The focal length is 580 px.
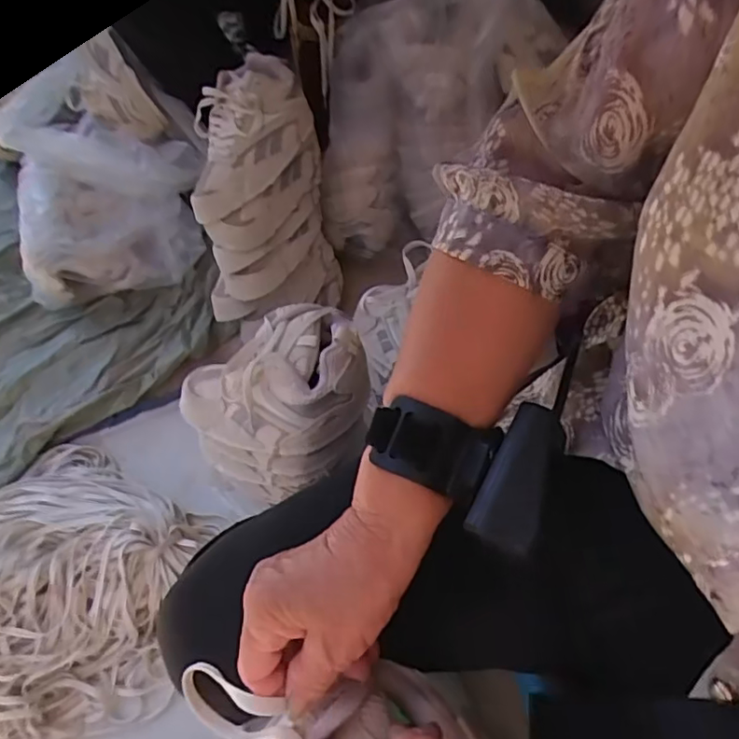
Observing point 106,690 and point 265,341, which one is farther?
point 106,690

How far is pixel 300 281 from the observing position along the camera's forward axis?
86.2 cm

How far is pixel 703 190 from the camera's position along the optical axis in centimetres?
18.7

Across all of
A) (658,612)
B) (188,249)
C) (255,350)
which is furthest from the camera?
(188,249)

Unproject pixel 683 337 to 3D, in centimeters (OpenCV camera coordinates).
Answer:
(10.8, -1.1, 20.0)

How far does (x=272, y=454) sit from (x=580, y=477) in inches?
12.88

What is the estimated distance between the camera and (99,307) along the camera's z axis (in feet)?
3.33

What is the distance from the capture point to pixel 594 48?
23.7cm

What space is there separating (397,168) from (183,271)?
40.8 centimetres

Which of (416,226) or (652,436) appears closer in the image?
(652,436)

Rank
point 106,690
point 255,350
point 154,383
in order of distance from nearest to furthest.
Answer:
point 255,350
point 106,690
point 154,383

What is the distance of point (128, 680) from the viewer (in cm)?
70.2

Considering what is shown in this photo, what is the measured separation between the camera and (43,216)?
37.21 inches

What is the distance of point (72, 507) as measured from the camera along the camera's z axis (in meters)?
0.76

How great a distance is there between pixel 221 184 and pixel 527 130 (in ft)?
1.92

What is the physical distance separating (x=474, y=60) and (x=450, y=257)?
786 millimetres

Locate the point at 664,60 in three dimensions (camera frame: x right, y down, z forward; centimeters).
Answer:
(10.6, -11.1, 20.9)

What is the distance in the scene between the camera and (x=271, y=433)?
0.54 meters

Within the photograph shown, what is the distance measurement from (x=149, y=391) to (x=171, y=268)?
220mm

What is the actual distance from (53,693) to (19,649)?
0.232 ft

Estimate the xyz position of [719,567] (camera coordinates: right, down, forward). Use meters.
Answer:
(0.109, 0.062, 0.182)

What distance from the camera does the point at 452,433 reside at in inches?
10.92

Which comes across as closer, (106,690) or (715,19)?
(715,19)
